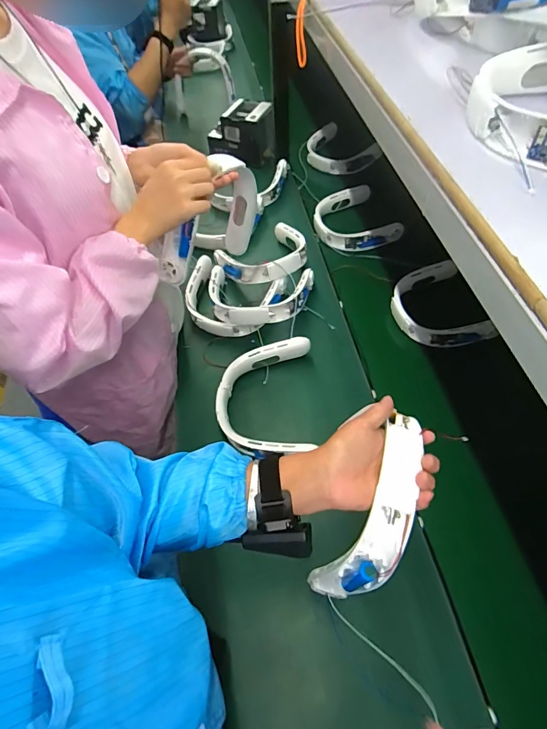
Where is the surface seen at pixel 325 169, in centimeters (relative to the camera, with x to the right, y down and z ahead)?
(16.3, -60.6, 124.0)

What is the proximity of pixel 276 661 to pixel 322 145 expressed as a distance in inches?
54.35

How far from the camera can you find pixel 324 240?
3.502 ft

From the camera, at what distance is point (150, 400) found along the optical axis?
29.32 inches

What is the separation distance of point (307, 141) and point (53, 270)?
3.502 feet

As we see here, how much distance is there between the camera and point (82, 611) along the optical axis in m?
0.22

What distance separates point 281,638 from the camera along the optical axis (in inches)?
24.29

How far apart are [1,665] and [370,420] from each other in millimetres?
329

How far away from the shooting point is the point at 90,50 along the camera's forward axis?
1.15m

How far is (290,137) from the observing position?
4.155 feet

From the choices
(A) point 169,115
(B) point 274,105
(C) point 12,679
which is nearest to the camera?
(C) point 12,679

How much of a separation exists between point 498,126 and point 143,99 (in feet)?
3.81

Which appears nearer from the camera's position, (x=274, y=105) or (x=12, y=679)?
(x=12, y=679)

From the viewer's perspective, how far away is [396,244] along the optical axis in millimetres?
1052

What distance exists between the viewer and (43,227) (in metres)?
0.46

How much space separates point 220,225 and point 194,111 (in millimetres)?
619

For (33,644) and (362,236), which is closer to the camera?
(33,644)

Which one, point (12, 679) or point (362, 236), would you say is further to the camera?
point (362, 236)

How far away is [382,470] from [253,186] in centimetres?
55.7

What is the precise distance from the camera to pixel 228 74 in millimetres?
1360

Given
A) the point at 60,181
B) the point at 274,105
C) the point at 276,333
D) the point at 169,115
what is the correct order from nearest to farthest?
the point at 60,181, the point at 276,333, the point at 274,105, the point at 169,115

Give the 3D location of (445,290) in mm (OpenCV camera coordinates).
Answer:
(397, -171, 922)

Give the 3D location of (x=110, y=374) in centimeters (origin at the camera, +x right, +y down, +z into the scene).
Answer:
(-26.9, 1.6, 65.9)
